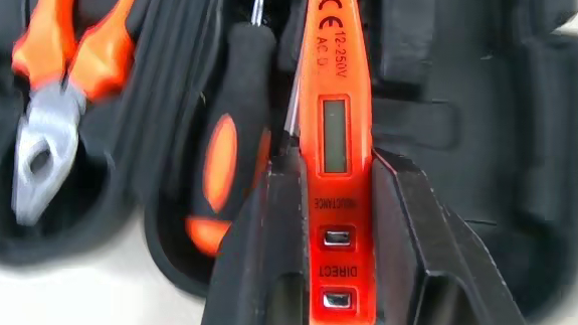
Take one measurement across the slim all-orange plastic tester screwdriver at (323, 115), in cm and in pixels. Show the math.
Physical span ≈ 1.8 cm
Edges: (297, 116), (371, 114)
Span in the image = √((371 − 297)² + (116 − 114)²) = 74 px
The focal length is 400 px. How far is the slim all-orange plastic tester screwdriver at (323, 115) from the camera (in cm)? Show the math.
Depth = focal length × physical span / span in the image = 400 × 1.8 / 74 = 9.7 cm
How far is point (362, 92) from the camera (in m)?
0.094
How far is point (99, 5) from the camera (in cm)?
15.2
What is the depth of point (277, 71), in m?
0.143
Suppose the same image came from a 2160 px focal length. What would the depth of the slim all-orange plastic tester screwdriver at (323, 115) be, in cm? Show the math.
Depth = focal length × physical span / span in the image = 2160 × 1.8 / 74 = 52.5 cm
